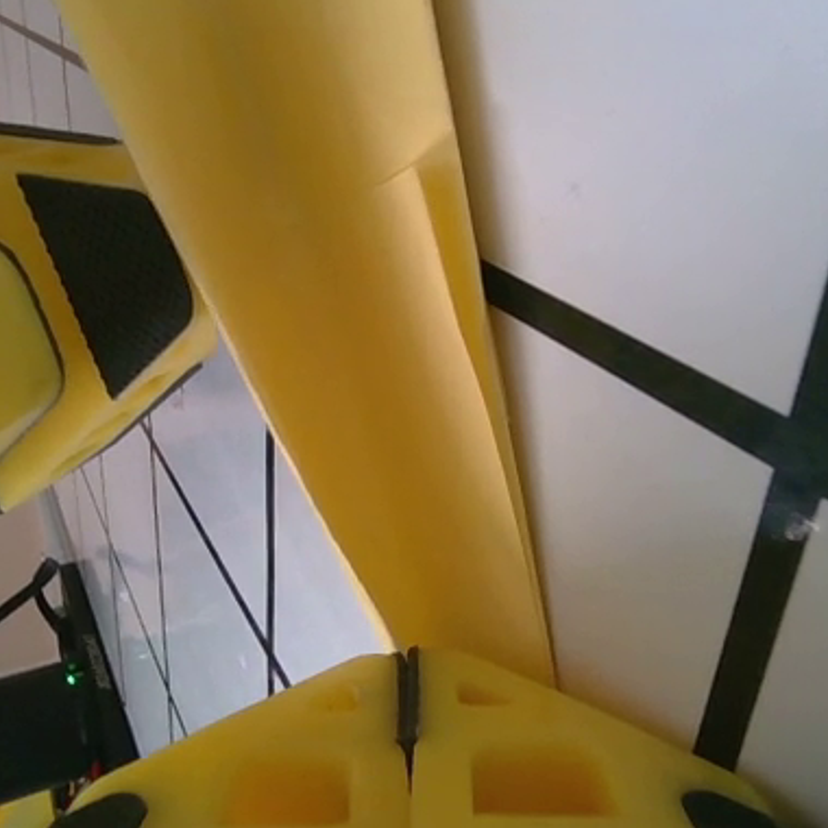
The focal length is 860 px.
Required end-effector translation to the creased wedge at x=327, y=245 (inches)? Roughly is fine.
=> 0 inches to the left, 2 inches up, 1 inch forward
